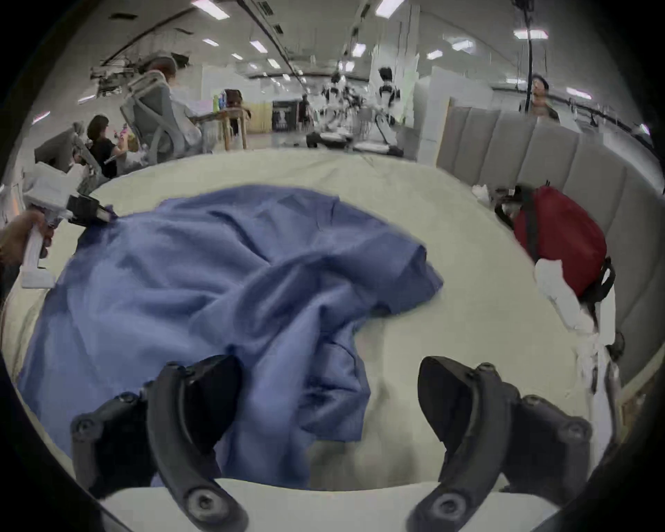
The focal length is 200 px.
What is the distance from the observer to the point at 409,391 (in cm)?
10.5

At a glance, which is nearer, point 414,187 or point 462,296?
point 462,296

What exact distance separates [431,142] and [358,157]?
2533 millimetres

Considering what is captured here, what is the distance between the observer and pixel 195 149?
0.990m

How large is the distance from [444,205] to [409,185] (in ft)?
0.328

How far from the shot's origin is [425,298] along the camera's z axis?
163 mm

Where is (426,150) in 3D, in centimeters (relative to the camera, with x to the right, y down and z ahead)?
(135.0, -165.4, 230.9)

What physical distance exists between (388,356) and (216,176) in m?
0.463

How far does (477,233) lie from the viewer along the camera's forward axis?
281mm

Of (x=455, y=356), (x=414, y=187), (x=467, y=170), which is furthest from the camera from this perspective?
(x=467, y=170)

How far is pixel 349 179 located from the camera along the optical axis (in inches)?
15.03

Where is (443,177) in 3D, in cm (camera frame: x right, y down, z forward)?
(36.8, -29.5, 54.9)

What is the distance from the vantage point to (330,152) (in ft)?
1.944

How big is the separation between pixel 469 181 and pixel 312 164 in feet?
1.919

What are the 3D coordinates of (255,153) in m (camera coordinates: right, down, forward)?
(-0.253, -0.368, 0.543)

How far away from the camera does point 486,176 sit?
19.52 inches

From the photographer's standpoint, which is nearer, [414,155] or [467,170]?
[467,170]

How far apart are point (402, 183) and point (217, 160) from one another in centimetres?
52.9

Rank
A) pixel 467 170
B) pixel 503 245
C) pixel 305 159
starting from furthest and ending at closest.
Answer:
pixel 467 170, pixel 305 159, pixel 503 245

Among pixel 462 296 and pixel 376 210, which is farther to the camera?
pixel 376 210

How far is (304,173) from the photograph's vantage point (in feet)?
1.279

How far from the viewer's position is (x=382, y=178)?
0.415 meters
